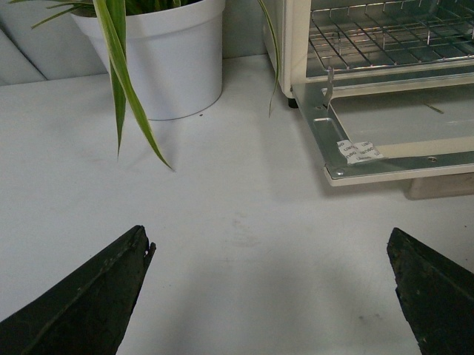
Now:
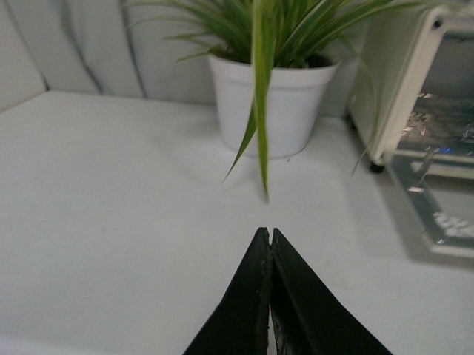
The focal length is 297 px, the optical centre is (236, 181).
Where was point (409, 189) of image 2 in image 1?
[316, 120]
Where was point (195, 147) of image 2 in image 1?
[100, 124]
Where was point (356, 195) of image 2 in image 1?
[272, 138]
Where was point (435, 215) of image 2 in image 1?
[339, 144]
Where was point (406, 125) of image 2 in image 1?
[308, 47]
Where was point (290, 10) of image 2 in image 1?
out of view
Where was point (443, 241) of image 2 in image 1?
[342, 172]
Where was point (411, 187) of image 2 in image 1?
[318, 117]
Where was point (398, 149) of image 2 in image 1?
[309, 76]
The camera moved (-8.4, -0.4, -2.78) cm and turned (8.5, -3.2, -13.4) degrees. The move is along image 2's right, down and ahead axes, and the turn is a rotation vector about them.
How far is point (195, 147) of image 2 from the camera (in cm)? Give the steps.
In image 1: (100, 124)
Lens distortion: small
With the camera's turn undone = (100, 124) rotated by (-8.5, 3.2, 13.4) degrees = (133, 143)
Disparity in x = 133 - 195 = -62 px
Pixels from centre = 133 - 236 = -103 px
Depth = (focal length * move right - pixels from centre * move ahead) / disparity = (297 * (-8.4) - (-103) * (-2.78)) / (-62) = (-2494.8 - 286.34) / (-62) = -2781.14 / (-62) = 44.9 cm
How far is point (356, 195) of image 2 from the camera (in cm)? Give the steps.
In image 1: (272, 138)
Lens distortion: small
With the camera's turn undone = (272, 138) rotated by (-8.5, 3.2, 13.4) degrees = (292, 193)
Disparity in x = 292 - 356 = -64 px
Pixels from centre = 292 - 236 = 56 px
Depth = (focal length * move right - pixels from centre * move ahead) / disparity = (297 * (-8.4) - 56 * (-2.78)) / (-64) = (-2494.8 - (-155.68)) / (-64) = -2339.12 / (-64) = 36.5 cm
